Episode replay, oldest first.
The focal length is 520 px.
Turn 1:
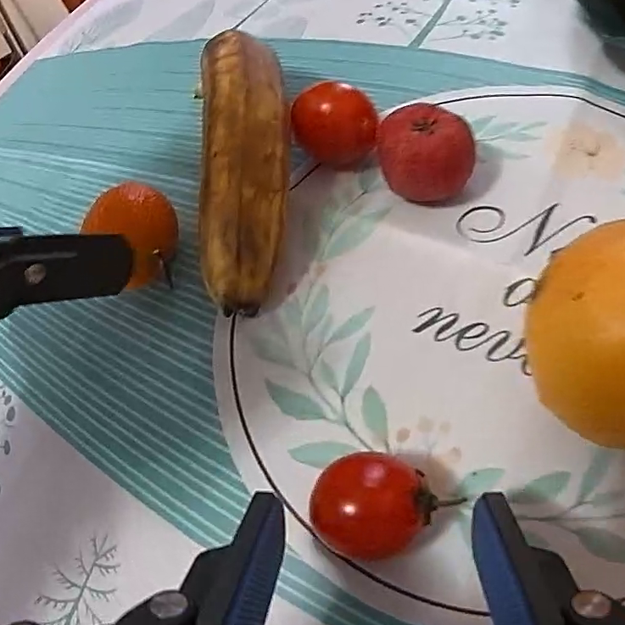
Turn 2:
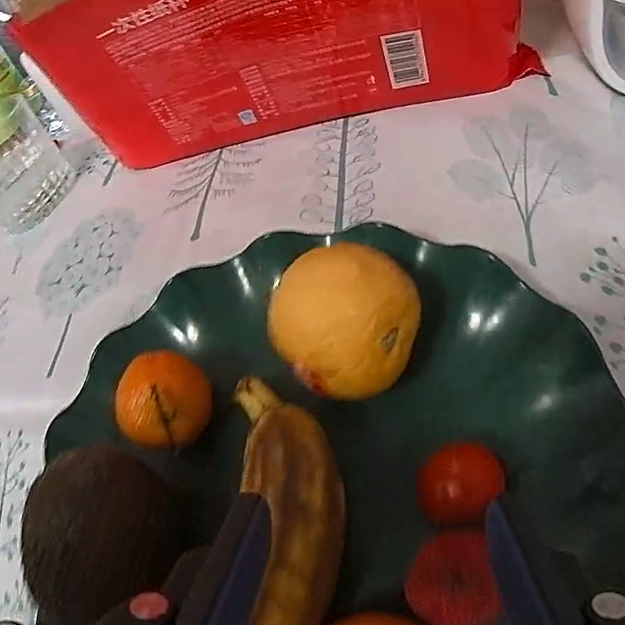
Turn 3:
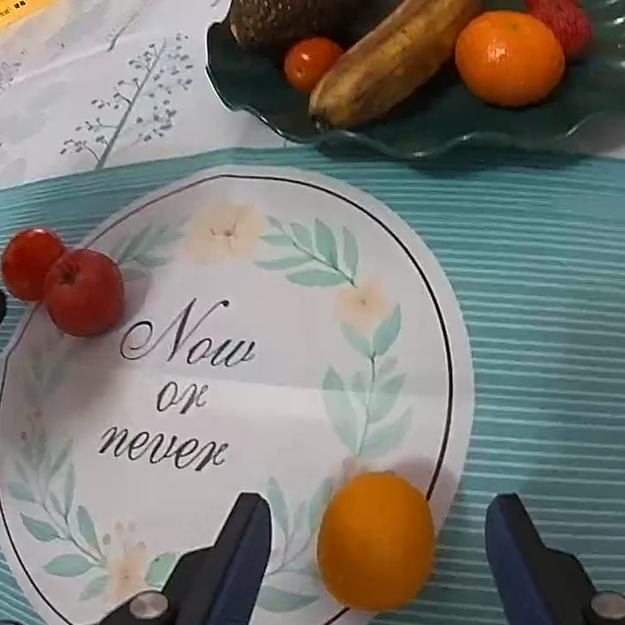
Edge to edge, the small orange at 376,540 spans 0.030 m.
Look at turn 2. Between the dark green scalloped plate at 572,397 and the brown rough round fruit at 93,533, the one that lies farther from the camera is the dark green scalloped plate.
